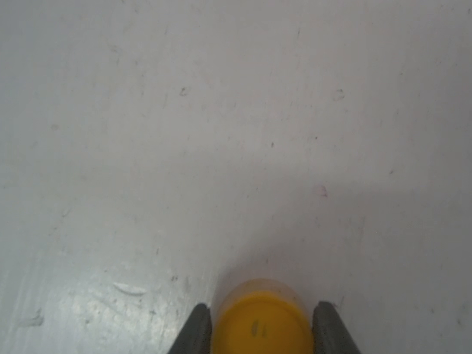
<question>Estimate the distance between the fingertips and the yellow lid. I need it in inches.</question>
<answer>0.2 inches</answer>
